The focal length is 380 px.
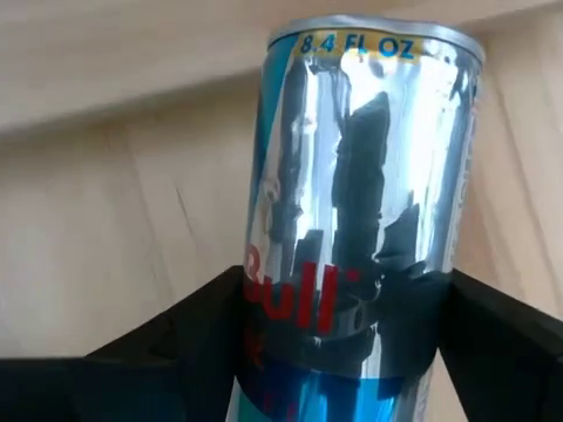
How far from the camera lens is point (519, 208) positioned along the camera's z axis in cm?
16.4

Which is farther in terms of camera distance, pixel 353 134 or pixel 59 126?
pixel 59 126

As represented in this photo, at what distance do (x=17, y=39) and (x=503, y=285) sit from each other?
20.7cm

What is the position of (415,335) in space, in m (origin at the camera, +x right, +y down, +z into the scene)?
(0.030, 0.027, 0.081)

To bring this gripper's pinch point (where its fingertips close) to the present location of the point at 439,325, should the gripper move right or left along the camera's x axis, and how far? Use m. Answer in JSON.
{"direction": "right", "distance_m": 0.019}

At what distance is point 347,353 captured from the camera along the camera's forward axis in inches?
3.14

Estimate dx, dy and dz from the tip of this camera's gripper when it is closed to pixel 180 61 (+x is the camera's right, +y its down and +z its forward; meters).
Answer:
(-0.050, -0.068, 0.017)

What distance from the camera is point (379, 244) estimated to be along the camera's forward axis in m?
0.078

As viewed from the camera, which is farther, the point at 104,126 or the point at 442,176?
the point at 104,126

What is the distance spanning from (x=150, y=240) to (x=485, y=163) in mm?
150

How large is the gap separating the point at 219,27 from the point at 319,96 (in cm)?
6.6

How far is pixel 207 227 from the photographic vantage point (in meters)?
0.166

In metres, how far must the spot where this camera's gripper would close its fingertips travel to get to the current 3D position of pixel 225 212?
0.073

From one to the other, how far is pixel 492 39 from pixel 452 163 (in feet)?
0.400

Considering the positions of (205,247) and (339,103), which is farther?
(205,247)

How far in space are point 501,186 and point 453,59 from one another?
0.110 m

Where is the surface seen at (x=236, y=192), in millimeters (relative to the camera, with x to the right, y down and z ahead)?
(-19, -8, 165)

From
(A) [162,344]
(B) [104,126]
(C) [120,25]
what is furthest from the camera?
(B) [104,126]

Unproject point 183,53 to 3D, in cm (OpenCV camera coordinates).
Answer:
(-3.1, -5.1, 12.5)

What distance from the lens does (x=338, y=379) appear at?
3.16 inches

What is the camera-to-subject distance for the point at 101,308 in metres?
0.166

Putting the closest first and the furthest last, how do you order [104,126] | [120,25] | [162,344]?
[162,344] → [120,25] → [104,126]

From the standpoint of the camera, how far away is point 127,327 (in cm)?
16.6

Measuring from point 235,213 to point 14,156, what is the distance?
95 millimetres

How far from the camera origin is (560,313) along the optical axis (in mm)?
164

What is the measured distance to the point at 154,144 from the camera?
0.543 feet

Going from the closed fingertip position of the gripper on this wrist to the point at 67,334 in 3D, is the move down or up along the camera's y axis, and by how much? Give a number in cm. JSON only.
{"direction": "down", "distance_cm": 3.3}
